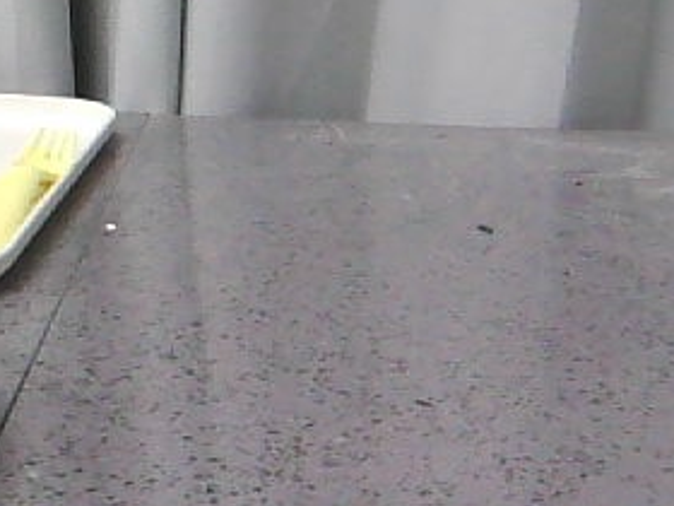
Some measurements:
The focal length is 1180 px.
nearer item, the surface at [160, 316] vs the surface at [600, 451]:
surface at [600, 451]
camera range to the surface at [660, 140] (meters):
0.700
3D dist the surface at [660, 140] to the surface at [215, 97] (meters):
0.264
